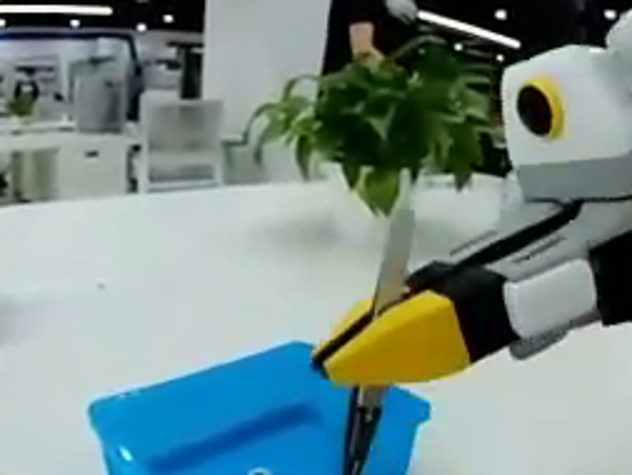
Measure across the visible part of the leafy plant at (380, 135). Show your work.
Physical size ≈ 20.9 cm
Opposite edges: (357, 63), (399, 192)
Size in the image = √((399 - 357)² + (192 - 63)²) = 136 px
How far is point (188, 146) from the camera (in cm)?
296.5
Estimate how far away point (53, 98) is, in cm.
483.1
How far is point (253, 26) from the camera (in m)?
3.257
